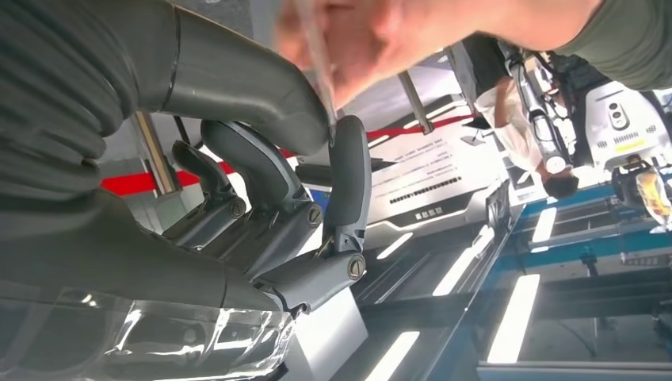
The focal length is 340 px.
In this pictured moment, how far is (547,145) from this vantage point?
1661 mm

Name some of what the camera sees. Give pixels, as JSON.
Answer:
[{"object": "card", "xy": [317, 68]}]
